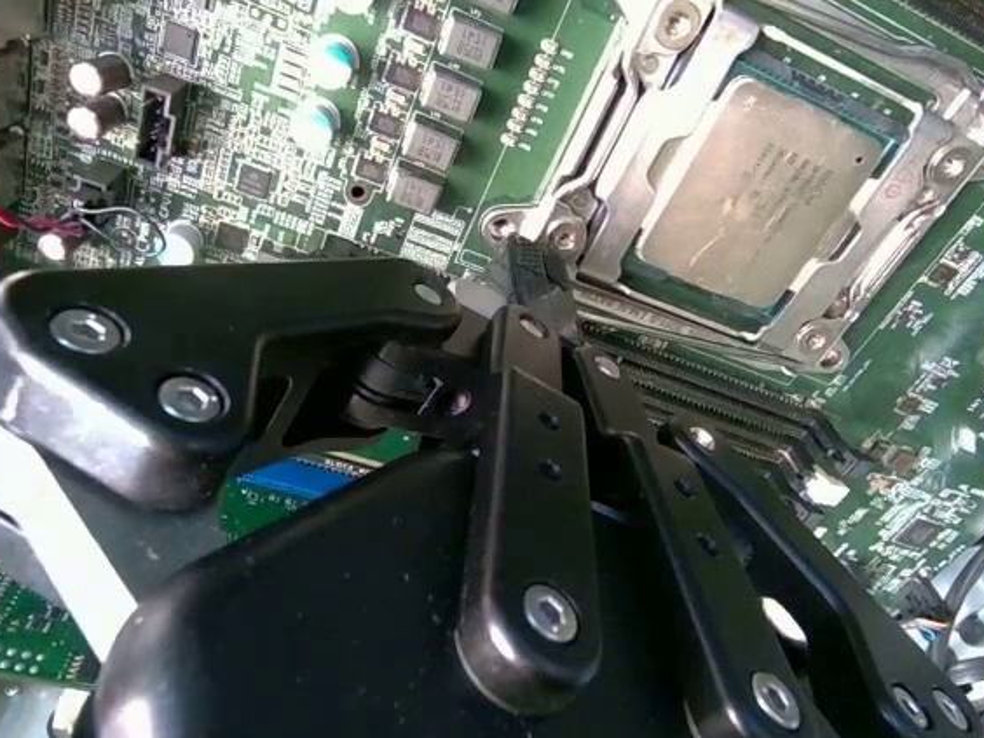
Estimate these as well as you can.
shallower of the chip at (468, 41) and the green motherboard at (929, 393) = The chip
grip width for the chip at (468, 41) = 1.1 cm
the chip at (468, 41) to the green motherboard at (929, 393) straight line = 15.9 cm
